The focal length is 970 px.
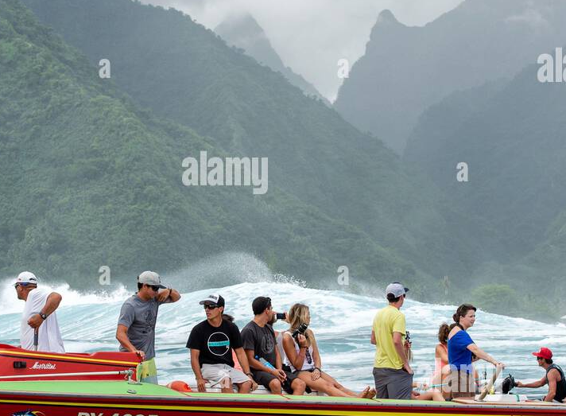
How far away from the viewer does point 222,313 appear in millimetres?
9768

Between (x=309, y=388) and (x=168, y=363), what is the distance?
56.5 feet

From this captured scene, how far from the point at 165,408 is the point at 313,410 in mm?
1446

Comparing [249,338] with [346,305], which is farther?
[346,305]

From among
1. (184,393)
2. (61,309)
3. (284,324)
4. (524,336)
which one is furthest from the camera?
(61,309)

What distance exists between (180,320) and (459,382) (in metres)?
31.1

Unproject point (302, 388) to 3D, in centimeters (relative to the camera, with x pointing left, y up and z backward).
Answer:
(-20, -188, -1015)

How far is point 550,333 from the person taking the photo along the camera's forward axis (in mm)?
39511

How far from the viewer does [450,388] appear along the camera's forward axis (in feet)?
34.1

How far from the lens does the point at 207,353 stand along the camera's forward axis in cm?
959

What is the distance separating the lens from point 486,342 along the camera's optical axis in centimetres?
3574

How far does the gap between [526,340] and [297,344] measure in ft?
94.3

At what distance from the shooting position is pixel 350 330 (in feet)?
125

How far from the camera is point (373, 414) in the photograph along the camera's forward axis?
31.0ft

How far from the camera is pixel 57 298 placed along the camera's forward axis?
10015mm

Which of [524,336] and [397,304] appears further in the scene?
[524,336]

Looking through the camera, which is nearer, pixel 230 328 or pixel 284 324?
pixel 230 328

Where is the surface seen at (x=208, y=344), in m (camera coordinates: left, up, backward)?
(0.74, -1.35, -9.58)

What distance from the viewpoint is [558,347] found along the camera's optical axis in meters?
36.7

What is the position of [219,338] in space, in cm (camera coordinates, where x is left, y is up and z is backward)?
(64, -130, -963)

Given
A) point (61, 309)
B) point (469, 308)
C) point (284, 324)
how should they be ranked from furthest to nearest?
point (61, 309)
point (284, 324)
point (469, 308)

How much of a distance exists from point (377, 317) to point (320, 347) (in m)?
22.1

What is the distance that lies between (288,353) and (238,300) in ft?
107
